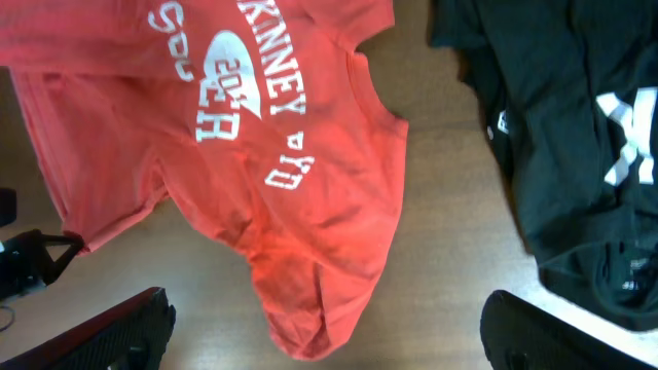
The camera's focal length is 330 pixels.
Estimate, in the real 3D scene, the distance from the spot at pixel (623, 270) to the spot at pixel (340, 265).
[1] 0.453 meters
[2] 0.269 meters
2
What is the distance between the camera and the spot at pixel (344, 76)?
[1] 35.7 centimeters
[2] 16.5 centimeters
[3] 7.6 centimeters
1
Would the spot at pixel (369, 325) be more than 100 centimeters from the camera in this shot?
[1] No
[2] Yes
1
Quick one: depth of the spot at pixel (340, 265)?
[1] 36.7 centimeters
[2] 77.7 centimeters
1
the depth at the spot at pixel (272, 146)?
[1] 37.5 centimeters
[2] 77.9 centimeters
1
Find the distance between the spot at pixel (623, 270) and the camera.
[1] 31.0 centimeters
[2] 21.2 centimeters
1
